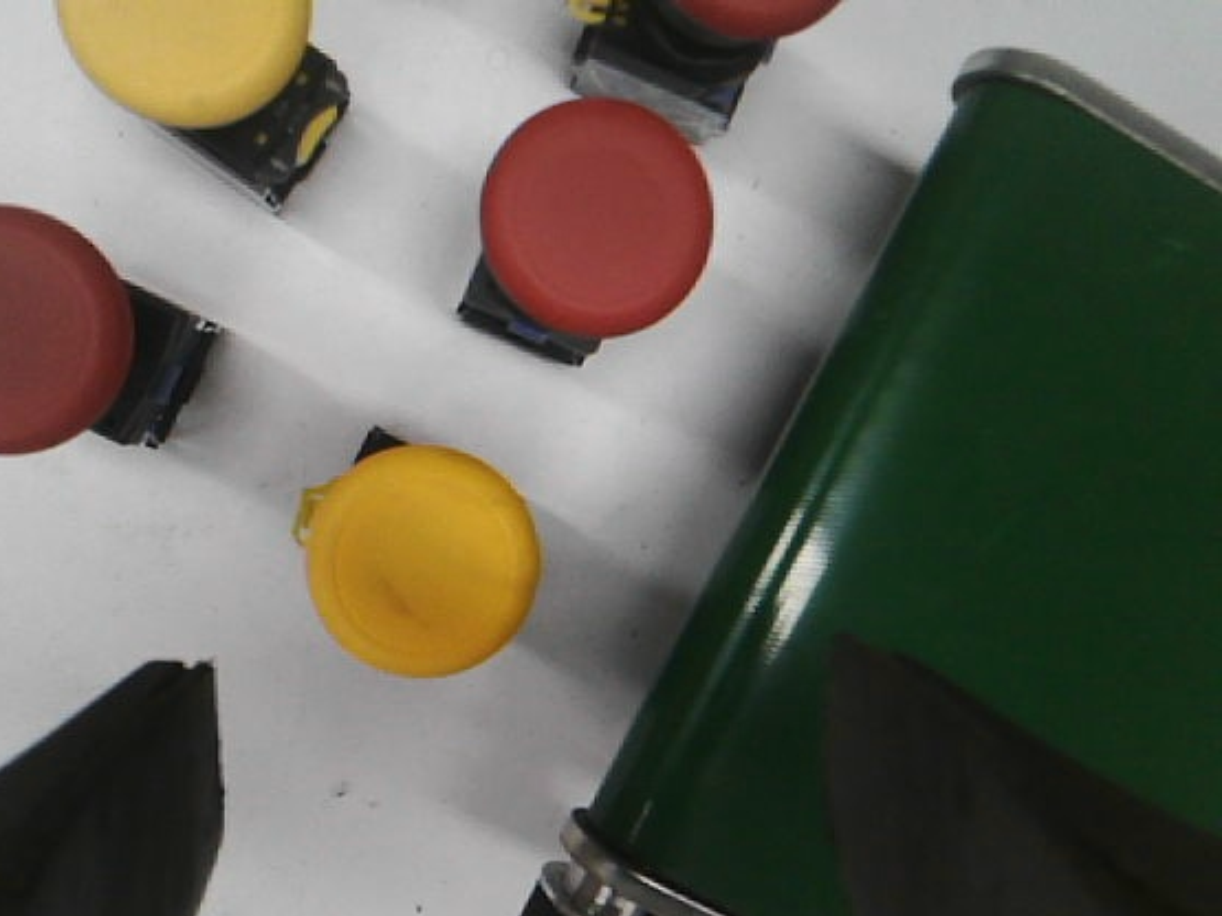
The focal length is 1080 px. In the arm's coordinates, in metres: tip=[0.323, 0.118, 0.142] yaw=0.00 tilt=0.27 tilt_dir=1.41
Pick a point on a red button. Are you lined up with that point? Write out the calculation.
Red button: at (1, 313)
Where the gripper would land: (490, 648)
Gap right in the picture ≈ -0.077 m
Gap up in the picture ≈ 0.052 m
Picture right, in the arm's axes = (cos(yaw), sin(yaw)) = (cos(0.00), sin(0.00)) = (1.000, 0.000)
Picture up, in the arm's axes = (-sin(yaw), cos(yaw)) = (0.000, 1.000)
Move = gap right × picture right + gap up × picture up = -0.077 × (1.000, 0.000) + 0.052 × (0.000, 1.000) = (-0.077, 0.052) m
New position = tip + move = (0.323, 0.118) + (-0.077, 0.052) = (0.246, 0.170) m
Length of the move = √((-0.077)² + 0.052²) = 0.093 m
Lined up (within 0.02 m)? 0.093 ≥ 0.02, so no
